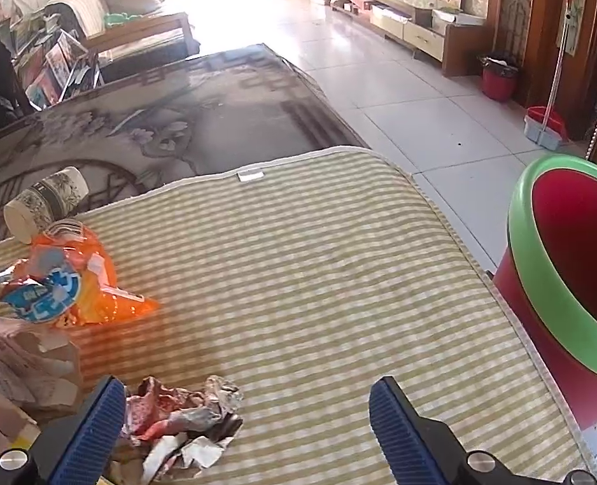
**Which is at a greater distance from the camera, pixel (123, 195) or pixel (285, 3)?
A. pixel (123, 195)
B. pixel (285, 3)**
B.

**How much is the distance from pixel (394, 154) to pixel (243, 18)?
A. 2.63 meters
B. 4.85 meters
C. 1.43 meters**
A.

**distance from camera to pixel (331, 347)?
A. 0.13 meters
B. 0.26 meters**
B.

